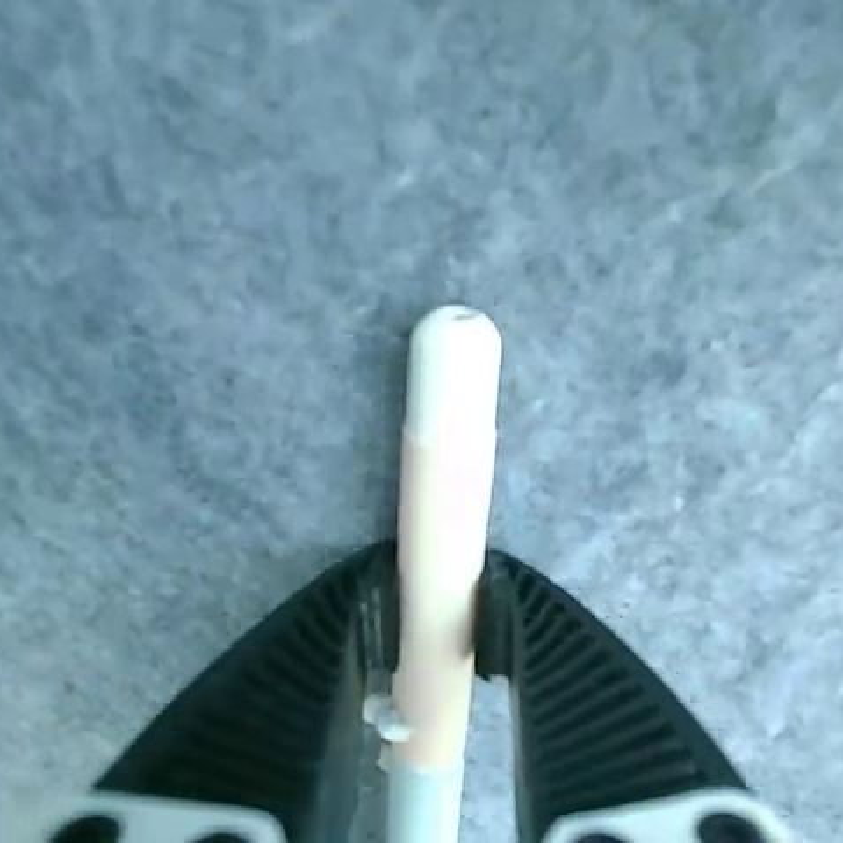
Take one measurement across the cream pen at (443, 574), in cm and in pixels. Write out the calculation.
Real span ~ 1.2 cm
Edge pixels: (400, 572), (480, 577)
Apparent span = sqrt((480 - 400)**2 + (577 - 572)**2) = 80 px
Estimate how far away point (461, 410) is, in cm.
10.4
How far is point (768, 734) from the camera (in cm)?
13.2
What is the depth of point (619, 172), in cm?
9.2
